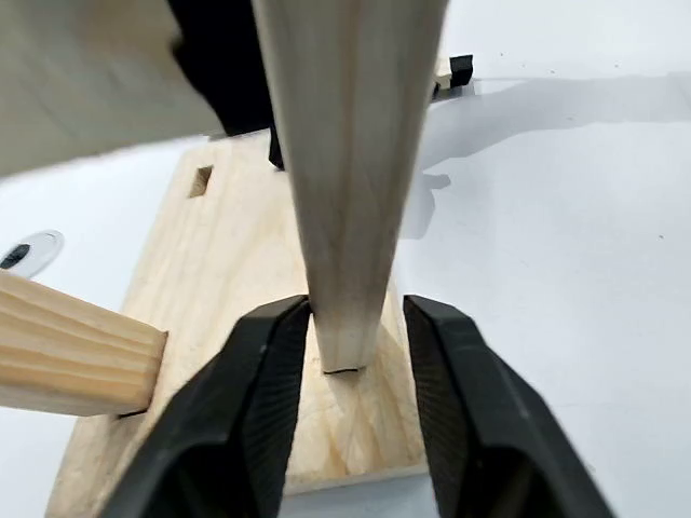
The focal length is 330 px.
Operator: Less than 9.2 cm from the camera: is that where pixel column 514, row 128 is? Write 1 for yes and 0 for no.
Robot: 0
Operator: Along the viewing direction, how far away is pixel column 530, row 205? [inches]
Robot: About 7.2 in
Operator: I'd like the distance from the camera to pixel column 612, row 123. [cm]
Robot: About 21.2 cm
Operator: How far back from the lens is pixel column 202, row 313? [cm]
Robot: About 16.0 cm
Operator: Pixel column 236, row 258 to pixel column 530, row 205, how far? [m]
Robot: About 0.165 m
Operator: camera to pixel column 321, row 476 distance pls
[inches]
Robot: About 4.5 in
